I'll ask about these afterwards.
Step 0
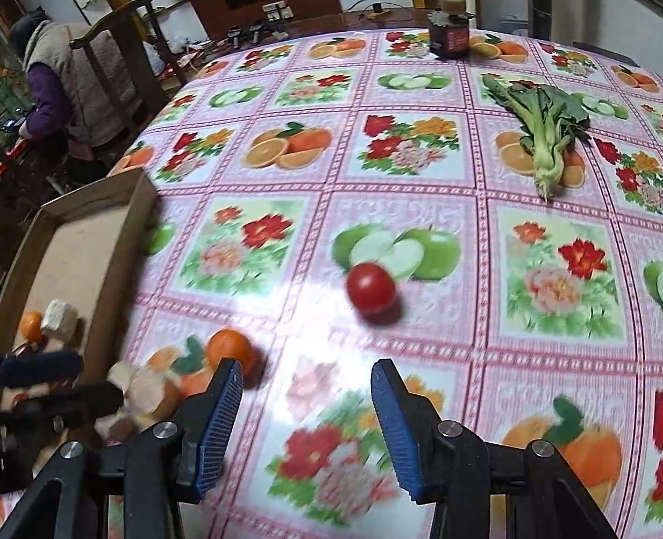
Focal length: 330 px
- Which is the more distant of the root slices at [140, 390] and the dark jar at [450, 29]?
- The dark jar
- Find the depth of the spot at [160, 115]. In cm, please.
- 43.3cm
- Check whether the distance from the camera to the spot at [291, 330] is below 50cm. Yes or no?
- Yes
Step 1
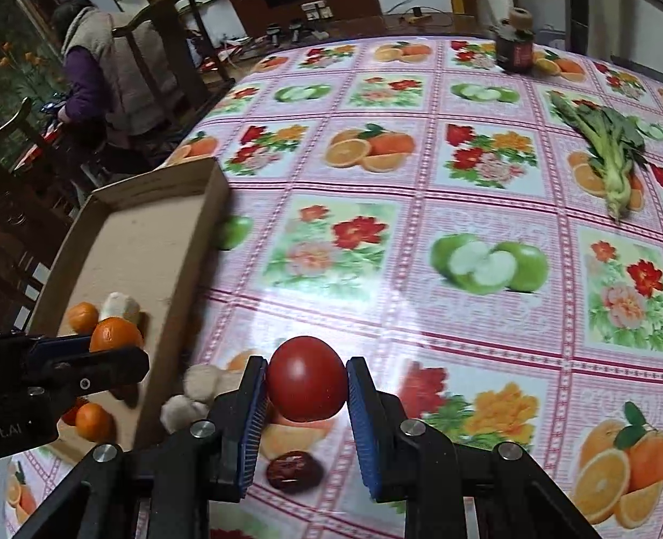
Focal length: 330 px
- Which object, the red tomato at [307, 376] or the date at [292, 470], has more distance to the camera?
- The date
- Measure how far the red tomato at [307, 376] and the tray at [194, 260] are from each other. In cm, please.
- 19.2cm
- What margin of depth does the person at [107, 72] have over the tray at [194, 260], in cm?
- 59.2cm
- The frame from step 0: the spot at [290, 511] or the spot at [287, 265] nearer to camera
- The spot at [290, 511]
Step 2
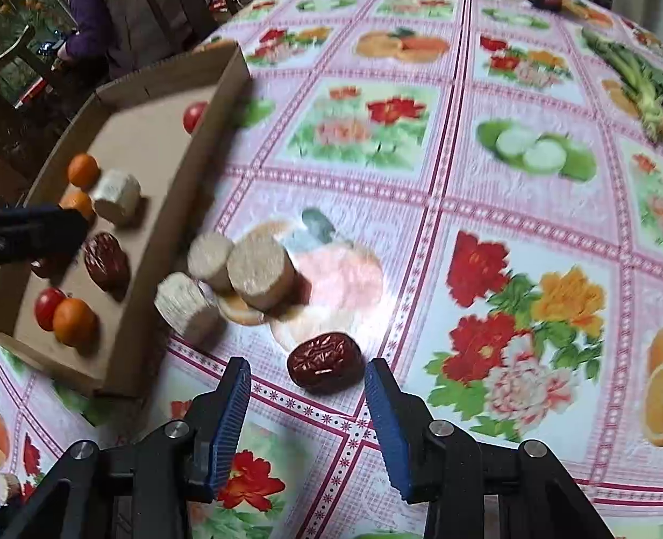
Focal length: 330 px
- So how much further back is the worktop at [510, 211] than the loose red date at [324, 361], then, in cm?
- 2.8cm
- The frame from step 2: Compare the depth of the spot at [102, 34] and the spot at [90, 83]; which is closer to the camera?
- The spot at [102, 34]
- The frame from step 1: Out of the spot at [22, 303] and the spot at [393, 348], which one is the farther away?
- The spot at [22, 303]
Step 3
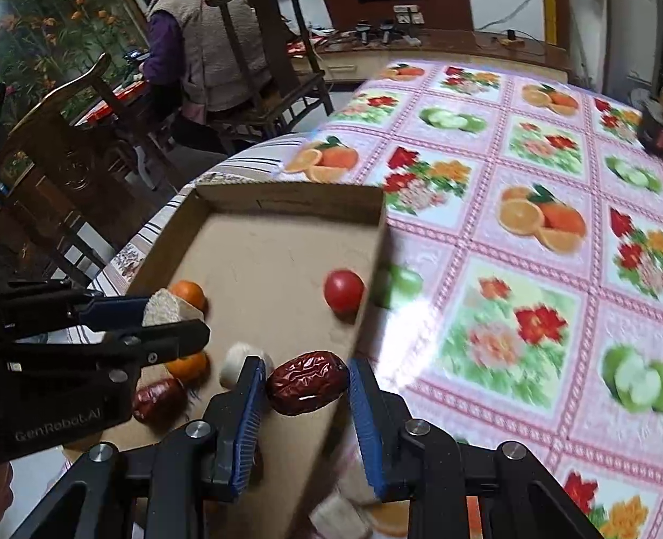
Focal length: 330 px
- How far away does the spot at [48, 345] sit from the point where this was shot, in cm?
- 8.6cm
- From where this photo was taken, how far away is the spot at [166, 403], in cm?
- 21.2cm
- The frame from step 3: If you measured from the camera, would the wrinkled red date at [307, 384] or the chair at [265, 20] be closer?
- The wrinkled red date
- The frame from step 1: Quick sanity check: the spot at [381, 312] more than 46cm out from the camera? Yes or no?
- No
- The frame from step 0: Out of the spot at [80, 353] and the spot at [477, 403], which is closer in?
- The spot at [477, 403]
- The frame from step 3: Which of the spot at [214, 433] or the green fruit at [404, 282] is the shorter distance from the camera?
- The spot at [214, 433]
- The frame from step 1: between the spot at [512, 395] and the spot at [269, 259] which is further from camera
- The spot at [269, 259]
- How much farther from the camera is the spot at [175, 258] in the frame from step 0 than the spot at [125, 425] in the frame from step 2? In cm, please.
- 11.1cm
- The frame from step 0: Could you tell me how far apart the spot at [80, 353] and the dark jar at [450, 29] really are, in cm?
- 51.8cm
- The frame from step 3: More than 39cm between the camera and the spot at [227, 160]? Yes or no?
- Yes
